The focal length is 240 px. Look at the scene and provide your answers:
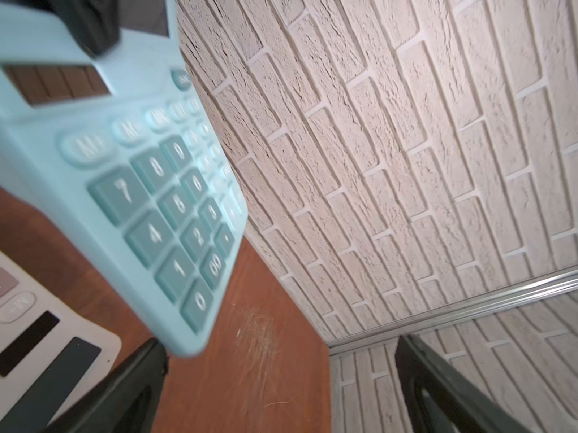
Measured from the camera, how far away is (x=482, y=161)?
20.72 inches

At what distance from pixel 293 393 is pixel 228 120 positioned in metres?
0.56

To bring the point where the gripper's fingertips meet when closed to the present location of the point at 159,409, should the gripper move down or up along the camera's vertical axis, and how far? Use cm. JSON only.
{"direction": "down", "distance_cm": 16.1}

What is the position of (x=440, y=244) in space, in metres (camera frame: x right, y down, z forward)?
(0.376, 0.064, 0.615)

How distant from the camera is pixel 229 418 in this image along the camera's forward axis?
0.36m

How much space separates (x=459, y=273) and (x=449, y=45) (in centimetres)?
49.2

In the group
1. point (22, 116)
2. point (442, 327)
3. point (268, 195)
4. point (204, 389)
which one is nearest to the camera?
point (22, 116)

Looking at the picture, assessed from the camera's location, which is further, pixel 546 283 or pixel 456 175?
pixel 546 283

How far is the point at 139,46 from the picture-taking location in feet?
0.38

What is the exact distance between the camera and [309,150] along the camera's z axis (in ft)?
1.75

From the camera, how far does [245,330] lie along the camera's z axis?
467 mm

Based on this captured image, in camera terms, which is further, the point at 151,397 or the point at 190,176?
the point at 190,176

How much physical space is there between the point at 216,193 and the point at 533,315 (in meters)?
0.78

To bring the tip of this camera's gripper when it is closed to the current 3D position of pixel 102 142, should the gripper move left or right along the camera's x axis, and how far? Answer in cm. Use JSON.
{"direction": "left", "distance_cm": 6.9}

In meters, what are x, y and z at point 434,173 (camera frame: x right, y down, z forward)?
(0.322, -0.090, 0.545)

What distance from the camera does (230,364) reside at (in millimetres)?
404

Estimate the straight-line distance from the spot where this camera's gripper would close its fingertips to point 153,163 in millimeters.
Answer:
95

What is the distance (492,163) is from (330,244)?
38.7 centimetres

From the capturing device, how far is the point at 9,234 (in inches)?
9.00

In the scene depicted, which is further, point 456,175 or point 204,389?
point 456,175

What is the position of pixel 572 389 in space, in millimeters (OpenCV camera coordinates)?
(498, 284, 446)

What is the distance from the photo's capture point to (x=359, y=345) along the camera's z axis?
0.72m

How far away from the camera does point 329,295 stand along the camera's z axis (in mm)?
709

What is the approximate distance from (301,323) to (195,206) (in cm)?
63.3

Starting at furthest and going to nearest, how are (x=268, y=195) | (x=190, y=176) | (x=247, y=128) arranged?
(x=268, y=195)
(x=247, y=128)
(x=190, y=176)

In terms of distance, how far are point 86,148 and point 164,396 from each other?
320 mm

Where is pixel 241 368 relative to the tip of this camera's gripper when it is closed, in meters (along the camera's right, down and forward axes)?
(-0.081, 0.195, 0.325)
